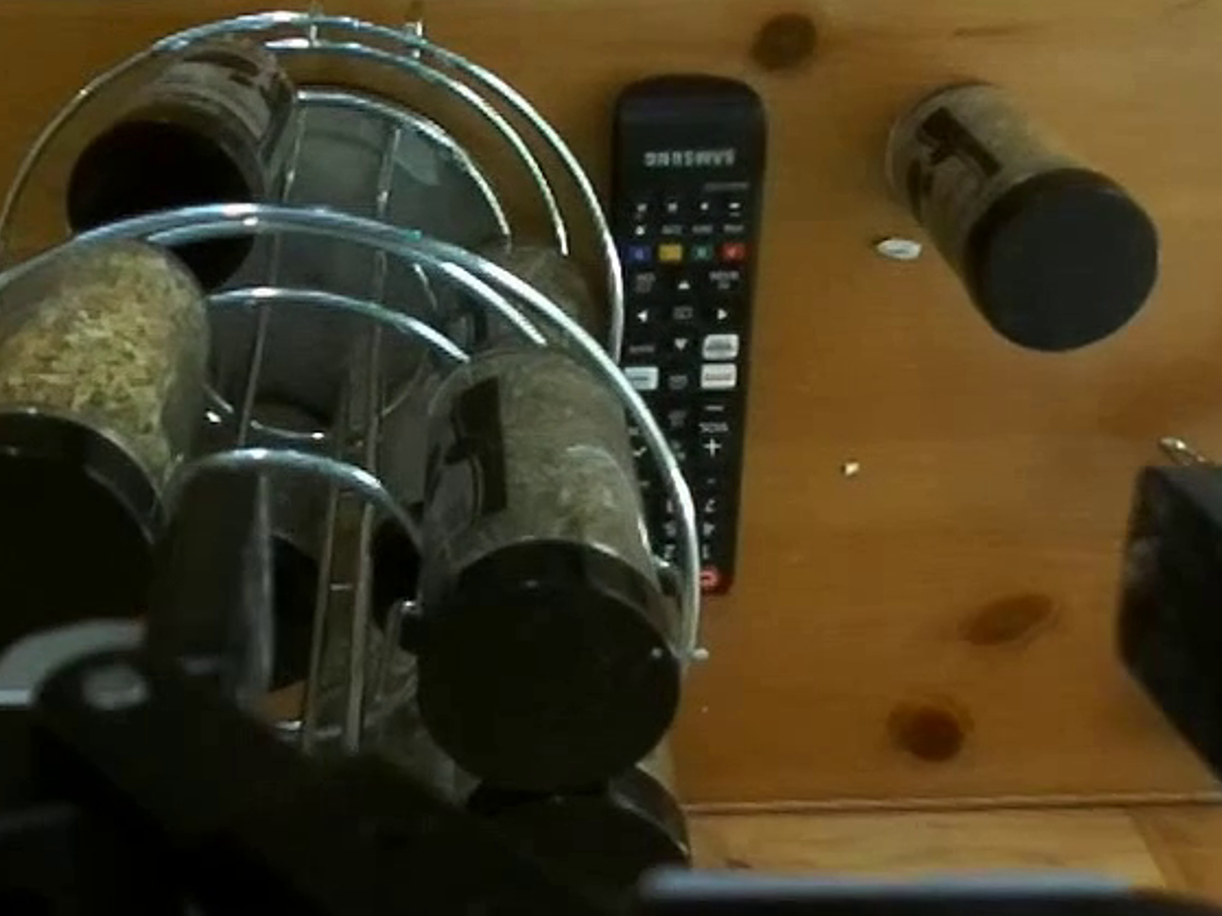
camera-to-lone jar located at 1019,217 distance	38.3 centimetres
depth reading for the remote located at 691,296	46.4 centimetres
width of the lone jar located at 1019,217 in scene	3.8 centimetres
